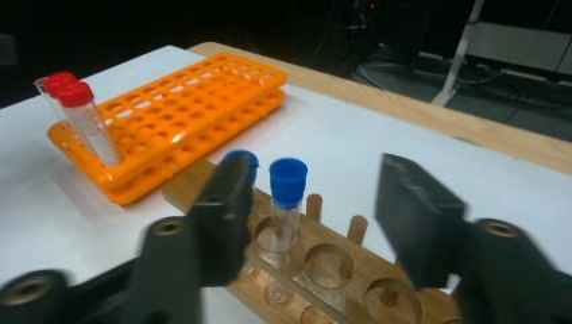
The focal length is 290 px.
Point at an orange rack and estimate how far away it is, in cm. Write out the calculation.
Position in the image: (172, 119)
Opposite edges: (80, 168), (285, 75)
Span in pixels = sqrt((285 - 80)**2 + (168 - 75)**2) = 225 px
True span ~ 23.7 cm
Depth = focal length * true span / span in pixels = 290 * 23.7 / 225 = 30.5 cm
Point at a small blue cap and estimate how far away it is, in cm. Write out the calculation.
Position in the image: (289, 169)
Opposite edges: (288, 158), (288, 208)
Span in pixels = 208 - 158 = 50 px
True span ~ 2.2 cm
Depth = focal length * true span / span in pixels = 290 * 2.2 / 50 = 12.8 cm
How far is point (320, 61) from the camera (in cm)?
158.3
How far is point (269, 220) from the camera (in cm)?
15.7
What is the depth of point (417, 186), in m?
0.07
